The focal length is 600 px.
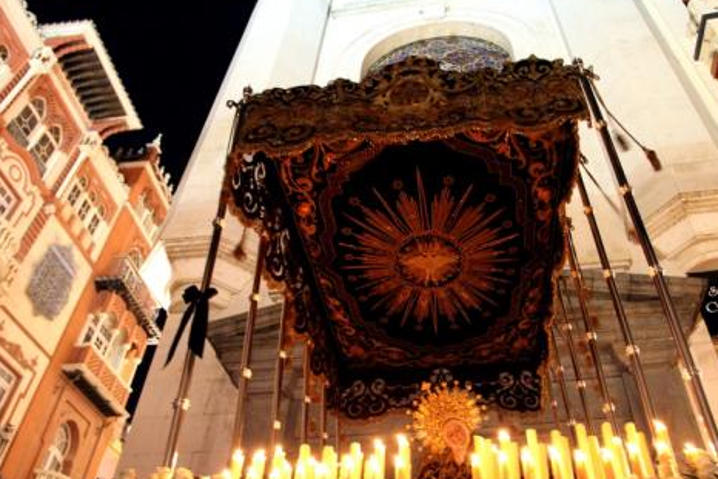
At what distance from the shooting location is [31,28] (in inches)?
746

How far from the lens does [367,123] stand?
5229 mm

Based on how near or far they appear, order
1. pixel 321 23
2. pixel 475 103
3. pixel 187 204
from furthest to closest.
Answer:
pixel 321 23
pixel 187 204
pixel 475 103

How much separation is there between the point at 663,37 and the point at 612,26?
121 cm

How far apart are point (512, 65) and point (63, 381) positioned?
16297 mm

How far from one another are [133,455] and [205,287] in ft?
9.16

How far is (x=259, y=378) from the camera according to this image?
281 inches

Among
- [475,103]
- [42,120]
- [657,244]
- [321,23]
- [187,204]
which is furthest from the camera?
[42,120]

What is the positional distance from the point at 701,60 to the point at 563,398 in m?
8.17

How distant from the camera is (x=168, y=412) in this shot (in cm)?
682

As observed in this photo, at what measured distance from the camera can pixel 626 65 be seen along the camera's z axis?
10.8 metres

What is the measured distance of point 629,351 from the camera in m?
4.07

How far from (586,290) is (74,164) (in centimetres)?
1723

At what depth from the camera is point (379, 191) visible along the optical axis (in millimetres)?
5829

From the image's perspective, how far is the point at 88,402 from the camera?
60.2ft

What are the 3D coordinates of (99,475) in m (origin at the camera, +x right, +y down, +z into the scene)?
(-8.75, 8.05, 20.67)

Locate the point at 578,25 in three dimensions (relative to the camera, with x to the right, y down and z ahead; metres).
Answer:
(4.61, -4.44, 12.60)

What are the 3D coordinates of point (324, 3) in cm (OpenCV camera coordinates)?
(-82, -601, 1622)

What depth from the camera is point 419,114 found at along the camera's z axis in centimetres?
516

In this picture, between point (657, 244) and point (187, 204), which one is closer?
point (657, 244)

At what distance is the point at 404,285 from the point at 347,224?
33.9 inches

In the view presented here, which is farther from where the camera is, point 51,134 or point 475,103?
point 51,134

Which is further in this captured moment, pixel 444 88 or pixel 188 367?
pixel 444 88
